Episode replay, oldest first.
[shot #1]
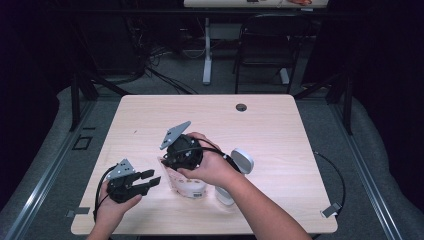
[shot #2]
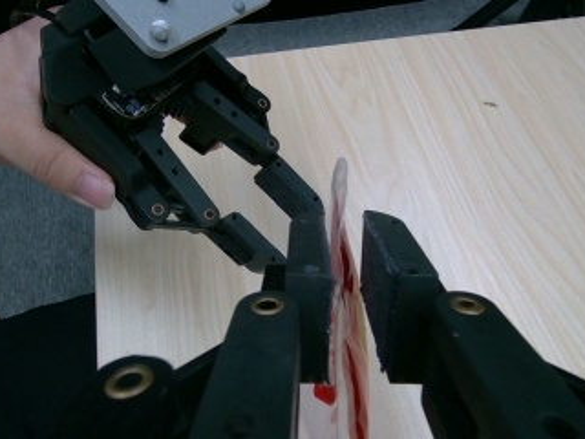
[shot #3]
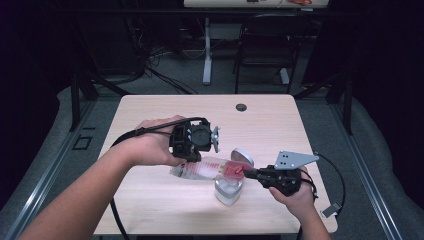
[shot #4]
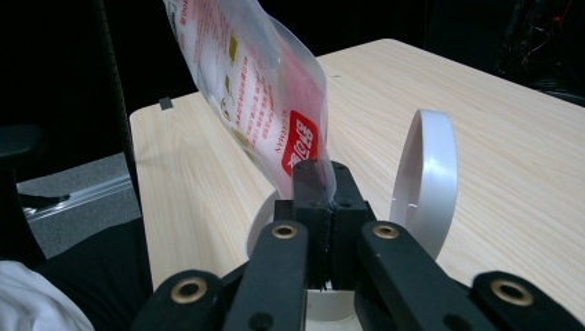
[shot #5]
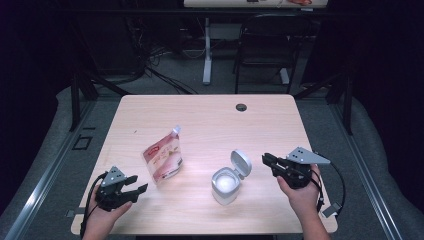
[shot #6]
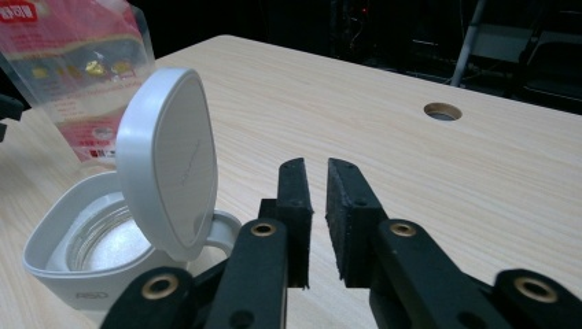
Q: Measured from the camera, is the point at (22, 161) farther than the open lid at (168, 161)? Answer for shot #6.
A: Yep
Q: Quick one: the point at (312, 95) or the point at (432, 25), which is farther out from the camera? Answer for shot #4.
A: The point at (432, 25)
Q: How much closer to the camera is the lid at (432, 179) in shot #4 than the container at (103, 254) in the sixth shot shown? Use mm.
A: 72 millimetres
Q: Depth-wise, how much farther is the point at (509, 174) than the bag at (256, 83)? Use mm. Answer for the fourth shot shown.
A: 219 millimetres
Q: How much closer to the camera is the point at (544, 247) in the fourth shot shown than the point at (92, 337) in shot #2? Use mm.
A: 74 millimetres
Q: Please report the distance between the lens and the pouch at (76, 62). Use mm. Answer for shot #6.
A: 284 millimetres
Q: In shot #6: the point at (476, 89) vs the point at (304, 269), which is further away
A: The point at (476, 89)
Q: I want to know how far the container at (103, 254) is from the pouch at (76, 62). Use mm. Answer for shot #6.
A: 208 millimetres
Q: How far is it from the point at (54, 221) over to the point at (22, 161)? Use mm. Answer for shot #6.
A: 299 millimetres
